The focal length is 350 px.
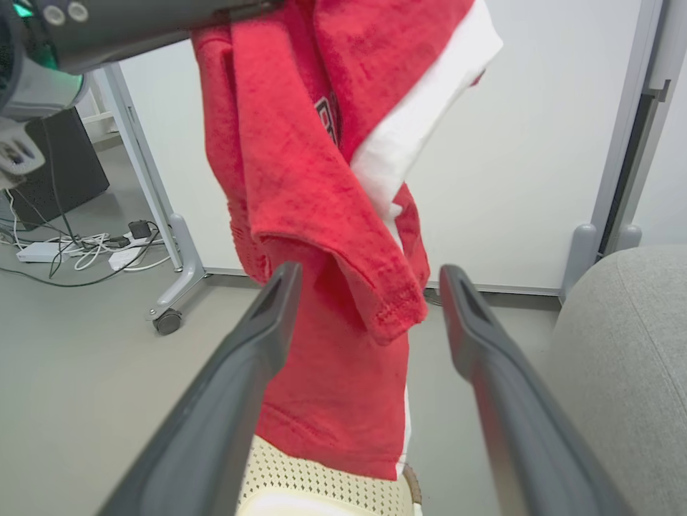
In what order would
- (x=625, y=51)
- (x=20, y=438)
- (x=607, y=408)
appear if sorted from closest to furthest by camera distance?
(x=607, y=408)
(x=625, y=51)
(x=20, y=438)

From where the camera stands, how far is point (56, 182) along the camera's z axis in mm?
1728

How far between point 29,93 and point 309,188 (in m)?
0.081

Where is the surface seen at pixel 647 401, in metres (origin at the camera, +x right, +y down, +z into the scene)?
(0.245, 0.117, 0.256)

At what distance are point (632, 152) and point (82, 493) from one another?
1096 millimetres

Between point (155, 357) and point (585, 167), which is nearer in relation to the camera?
point (585, 167)

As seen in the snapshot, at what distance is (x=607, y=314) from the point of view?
1.145 ft

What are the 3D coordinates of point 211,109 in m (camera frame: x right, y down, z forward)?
(-0.046, -0.052, 0.124)

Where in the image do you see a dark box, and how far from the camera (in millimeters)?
(65, 154), 1770 millimeters

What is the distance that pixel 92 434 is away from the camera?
679 millimetres

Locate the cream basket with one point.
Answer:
(318,487)

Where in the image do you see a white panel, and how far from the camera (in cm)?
(519,153), 61.2 cm

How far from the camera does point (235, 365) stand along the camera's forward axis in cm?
7.4

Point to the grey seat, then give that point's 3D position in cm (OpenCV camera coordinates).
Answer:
(676,372), at (26.7, 9.2, 25.0)

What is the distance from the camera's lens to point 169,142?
81.6 centimetres

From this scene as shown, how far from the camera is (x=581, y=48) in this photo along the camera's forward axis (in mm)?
503

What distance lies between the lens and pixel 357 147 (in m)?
0.117

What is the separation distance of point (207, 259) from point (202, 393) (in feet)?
3.212

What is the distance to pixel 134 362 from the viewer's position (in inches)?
32.77

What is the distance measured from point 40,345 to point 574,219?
1.293m

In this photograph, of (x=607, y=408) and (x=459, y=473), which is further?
(x=459, y=473)
